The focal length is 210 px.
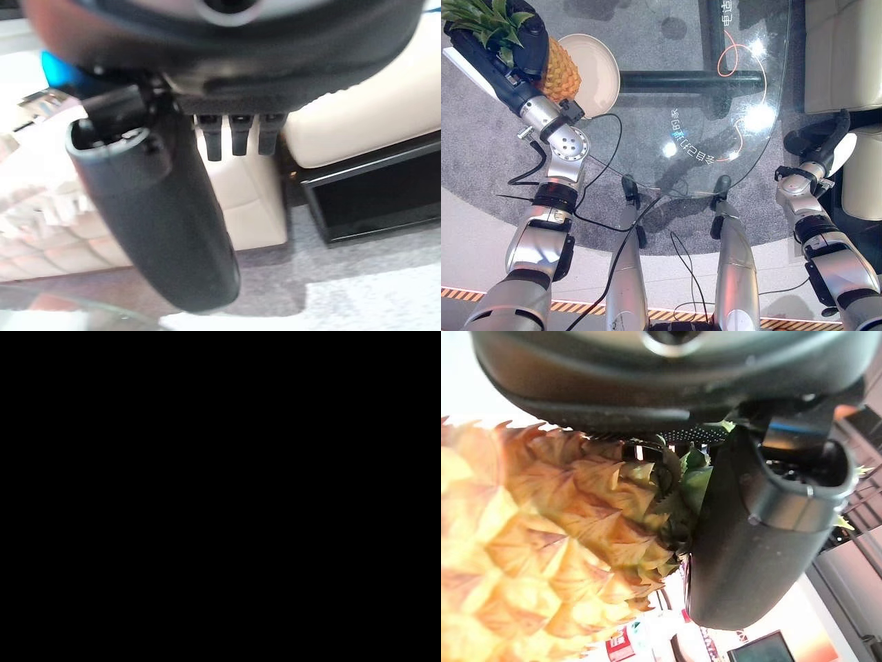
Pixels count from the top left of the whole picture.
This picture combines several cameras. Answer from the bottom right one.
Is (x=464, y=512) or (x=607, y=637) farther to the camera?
(x=607, y=637)

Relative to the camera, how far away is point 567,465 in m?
0.078

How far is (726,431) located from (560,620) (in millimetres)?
89

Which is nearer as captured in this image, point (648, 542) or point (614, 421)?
point (614, 421)

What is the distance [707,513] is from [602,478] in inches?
1.61

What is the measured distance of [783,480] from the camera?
0.051 metres

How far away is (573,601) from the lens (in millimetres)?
75

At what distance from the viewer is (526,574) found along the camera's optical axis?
0.223 ft

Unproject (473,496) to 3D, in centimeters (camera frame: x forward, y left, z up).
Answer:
(6.5, 6.2, 0.3)

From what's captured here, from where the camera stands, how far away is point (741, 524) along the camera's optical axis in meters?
0.061

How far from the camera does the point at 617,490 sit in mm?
79

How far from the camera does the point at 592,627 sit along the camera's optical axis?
0.257 ft

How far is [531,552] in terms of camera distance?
68 mm

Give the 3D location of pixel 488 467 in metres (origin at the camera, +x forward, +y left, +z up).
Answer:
(0.069, 0.060, 0.013)

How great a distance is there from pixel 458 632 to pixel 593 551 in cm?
4.4

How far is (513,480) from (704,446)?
0.238 ft

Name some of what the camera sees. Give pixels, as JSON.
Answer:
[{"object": "scaly skin", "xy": [544, 537]}]
